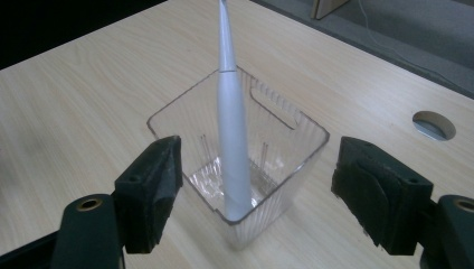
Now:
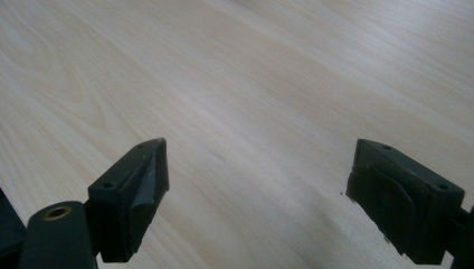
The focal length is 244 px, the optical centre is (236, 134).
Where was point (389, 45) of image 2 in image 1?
out of view
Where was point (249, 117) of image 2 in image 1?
out of view
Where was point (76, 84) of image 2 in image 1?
out of view
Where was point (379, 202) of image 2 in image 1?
on the gripper
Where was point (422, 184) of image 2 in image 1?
on the gripper
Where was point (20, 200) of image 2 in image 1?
out of view
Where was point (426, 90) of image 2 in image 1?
out of view
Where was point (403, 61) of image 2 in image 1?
out of view
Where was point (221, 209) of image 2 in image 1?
out of view
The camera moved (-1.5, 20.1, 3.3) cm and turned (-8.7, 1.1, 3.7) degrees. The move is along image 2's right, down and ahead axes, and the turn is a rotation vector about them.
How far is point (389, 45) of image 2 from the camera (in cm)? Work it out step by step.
In image 1: out of view, so can't triangulate
Depth ≈ 17.4 cm
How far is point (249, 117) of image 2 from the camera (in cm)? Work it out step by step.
In image 1: out of view, so can't triangulate
Depth ≈ 15.2 cm
